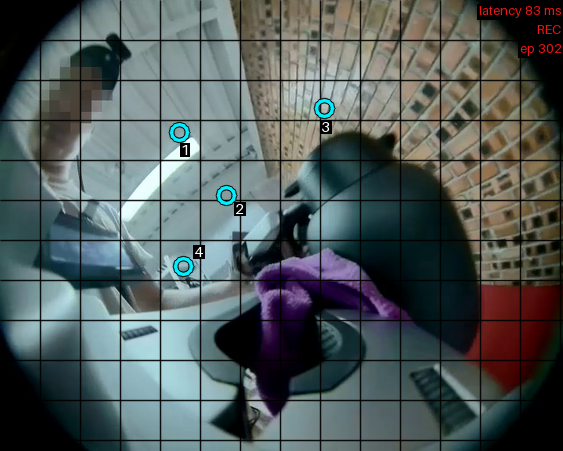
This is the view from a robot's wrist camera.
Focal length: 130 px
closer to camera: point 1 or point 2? Point 1
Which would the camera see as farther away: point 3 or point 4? Point 4
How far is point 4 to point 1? Roughly 1.72 m
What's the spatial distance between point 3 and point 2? Roughly 2.01 m
